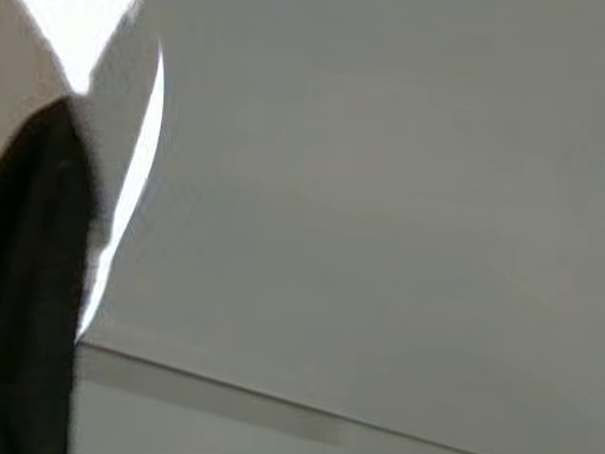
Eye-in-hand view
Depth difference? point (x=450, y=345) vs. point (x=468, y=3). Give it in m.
0.068 m.
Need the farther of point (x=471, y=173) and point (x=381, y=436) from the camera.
Point (x=381, y=436).
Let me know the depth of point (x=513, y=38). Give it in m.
0.222 m.
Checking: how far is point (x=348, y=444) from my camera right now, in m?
0.336 m.
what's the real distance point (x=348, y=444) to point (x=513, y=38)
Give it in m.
0.179 m.
